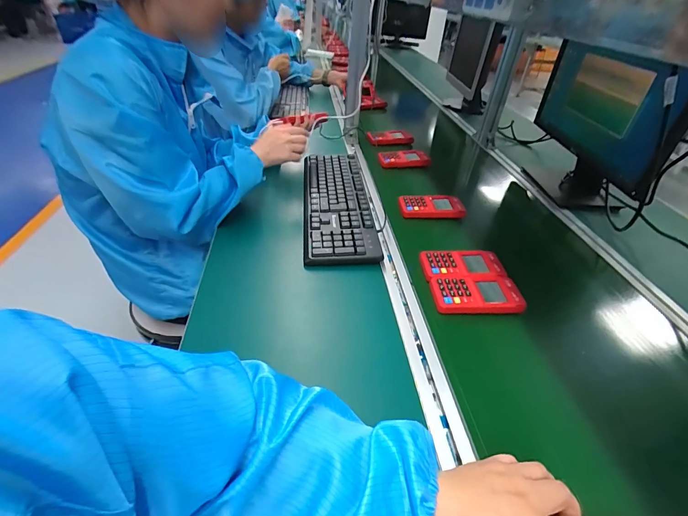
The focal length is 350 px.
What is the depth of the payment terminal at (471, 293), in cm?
55.4
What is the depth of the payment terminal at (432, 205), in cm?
76.3
